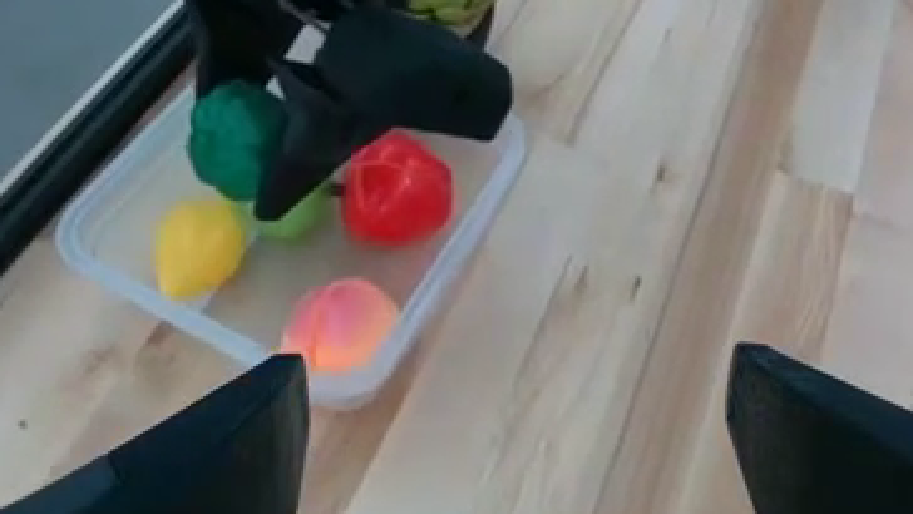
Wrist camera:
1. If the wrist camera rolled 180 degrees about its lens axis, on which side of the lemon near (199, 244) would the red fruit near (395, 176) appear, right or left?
Left
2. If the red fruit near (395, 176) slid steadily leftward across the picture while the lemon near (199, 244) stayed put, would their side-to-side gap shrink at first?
Yes
